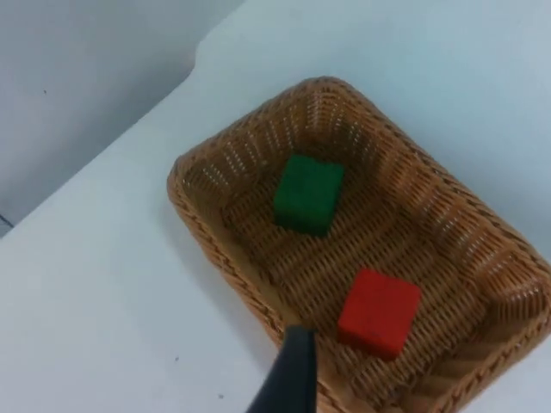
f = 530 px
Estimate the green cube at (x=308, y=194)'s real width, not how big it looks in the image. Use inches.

2 inches

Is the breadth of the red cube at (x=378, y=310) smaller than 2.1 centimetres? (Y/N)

N

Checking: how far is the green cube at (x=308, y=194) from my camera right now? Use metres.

0.44 metres

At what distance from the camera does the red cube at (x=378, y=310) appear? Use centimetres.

39 centimetres

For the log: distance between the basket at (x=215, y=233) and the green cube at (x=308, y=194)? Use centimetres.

8 centimetres

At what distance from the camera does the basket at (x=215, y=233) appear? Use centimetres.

43 centimetres

